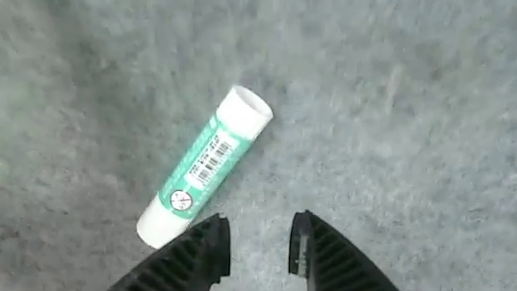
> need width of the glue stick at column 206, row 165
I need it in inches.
0.7 inches
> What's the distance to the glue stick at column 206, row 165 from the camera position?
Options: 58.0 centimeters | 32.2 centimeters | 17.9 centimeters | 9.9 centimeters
17.9 centimeters
